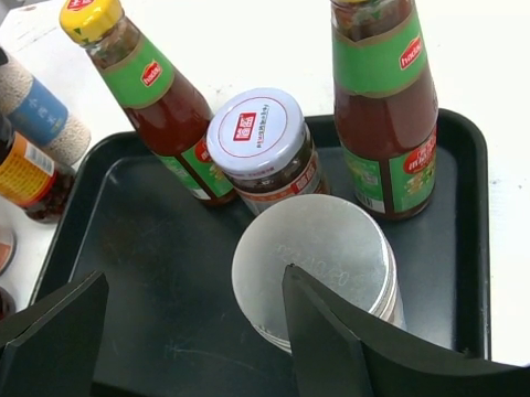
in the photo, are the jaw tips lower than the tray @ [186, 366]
No.
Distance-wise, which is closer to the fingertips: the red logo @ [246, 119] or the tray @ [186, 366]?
My pick is the red logo.
